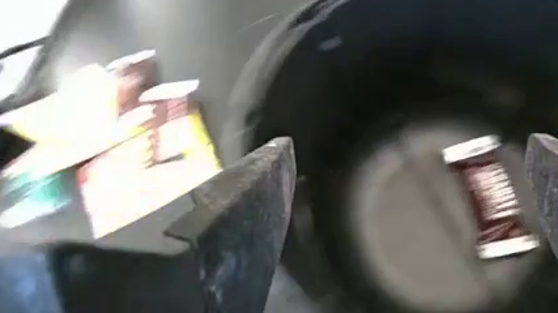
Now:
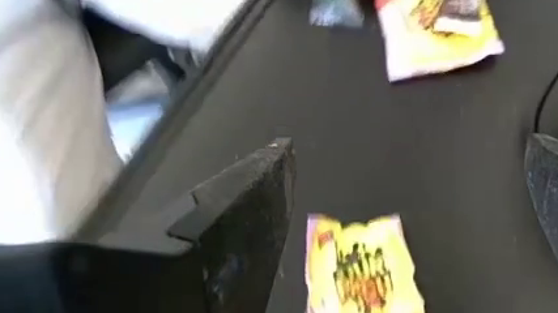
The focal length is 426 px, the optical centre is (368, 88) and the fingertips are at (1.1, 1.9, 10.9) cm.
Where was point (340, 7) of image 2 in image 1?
[40, 193]
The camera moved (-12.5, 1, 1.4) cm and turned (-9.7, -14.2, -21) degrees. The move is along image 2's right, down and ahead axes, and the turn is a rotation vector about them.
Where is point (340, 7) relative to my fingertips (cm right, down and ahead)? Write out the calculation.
Same point in image 1: (40, 193)
Lens distortion: small
Corrected for the turn = (40, 193) rotated by (9.7, 14.2, 21) degrees = (182, 23)
Shift in x = 182 - 340 = -158 px
Pixels from centre = 182 - 368 = -186 px
Depth = (focal length * move right - pixels from centre * move ahead) / shift = (426 * (-12.5) - (-186) * 1.4) / (-158) = (-5325 - (-260.4)) / (-158) = -5064.6 / (-158) = 32.1 cm
Right of the camera = (x - centre x) * depth / focal length = (340 - 368) * 32.1 / 426 = -2.1 cm
Down from the camera = (y - centre y) * depth / focal length = (7 - 88) * 32.1 / 426 = -6.1 cm
From the fingertips = (right, down, depth) - fingertips = (-2.1, -6.1, 32.1) - (1.1, 1.9, 10.9) = (-3.2, -8.0, 21.2) cm
Between the fingers? no
